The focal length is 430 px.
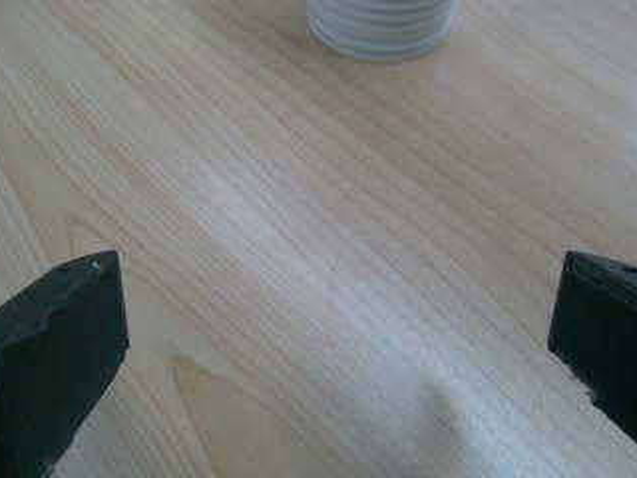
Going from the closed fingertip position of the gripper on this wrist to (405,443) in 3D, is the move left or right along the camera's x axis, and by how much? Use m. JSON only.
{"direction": "right", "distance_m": 0.021}

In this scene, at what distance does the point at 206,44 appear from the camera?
0.212m

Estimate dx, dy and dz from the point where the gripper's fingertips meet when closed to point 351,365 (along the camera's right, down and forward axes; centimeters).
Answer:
(0.7, 3.3, 2.3)

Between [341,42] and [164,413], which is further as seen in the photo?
[341,42]

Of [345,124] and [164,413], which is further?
[345,124]

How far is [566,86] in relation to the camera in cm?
20.1

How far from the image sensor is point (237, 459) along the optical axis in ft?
0.400

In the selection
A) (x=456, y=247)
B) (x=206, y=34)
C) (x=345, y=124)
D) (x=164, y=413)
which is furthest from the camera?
(x=206, y=34)

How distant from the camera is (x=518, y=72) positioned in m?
0.205

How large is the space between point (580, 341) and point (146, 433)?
11.5 cm

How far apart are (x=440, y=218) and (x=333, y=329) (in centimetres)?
6.0

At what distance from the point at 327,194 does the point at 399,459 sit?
94mm

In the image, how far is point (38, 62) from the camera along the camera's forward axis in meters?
0.205

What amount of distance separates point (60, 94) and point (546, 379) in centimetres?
22.7

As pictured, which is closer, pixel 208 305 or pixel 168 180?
pixel 208 305

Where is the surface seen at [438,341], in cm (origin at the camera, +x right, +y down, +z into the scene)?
(3.8, 3.3, 14.0)

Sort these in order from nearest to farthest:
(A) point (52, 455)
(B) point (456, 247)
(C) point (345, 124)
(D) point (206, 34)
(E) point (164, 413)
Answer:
(A) point (52, 455) < (E) point (164, 413) < (B) point (456, 247) < (C) point (345, 124) < (D) point (206, 34)

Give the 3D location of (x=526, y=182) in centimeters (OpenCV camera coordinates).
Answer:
(8.1, -2.2, 17.3)

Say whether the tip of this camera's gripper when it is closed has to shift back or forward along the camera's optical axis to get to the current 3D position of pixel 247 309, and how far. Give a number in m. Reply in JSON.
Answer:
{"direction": "forward", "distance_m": 0.032}

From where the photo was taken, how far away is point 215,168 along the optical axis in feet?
0.570

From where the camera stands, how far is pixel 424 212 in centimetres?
16.5

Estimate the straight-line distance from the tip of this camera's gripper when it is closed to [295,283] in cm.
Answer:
4.0

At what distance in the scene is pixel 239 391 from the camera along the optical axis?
0.430 ft

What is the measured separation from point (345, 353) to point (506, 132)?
4.66 inches

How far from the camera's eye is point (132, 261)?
0.152m

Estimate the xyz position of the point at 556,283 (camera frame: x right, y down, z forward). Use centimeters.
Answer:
(8.1, 1.5, 15.2)

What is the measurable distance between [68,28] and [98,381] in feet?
0.709
